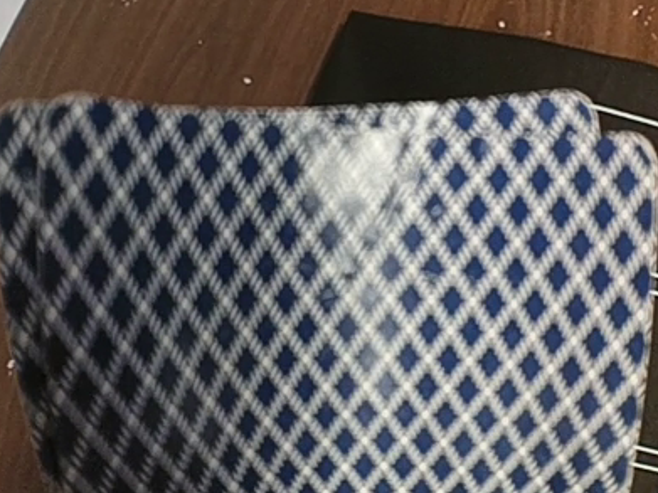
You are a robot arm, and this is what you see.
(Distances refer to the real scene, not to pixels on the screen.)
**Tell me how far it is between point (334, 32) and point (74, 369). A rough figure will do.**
30 cm

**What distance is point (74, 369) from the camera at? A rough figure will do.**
5 cm

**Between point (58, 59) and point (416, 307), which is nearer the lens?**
Point (416, 307)

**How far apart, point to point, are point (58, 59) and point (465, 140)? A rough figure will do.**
44 cm

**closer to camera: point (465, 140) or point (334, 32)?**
Point (465, 140)

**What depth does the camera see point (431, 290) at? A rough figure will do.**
5 cm

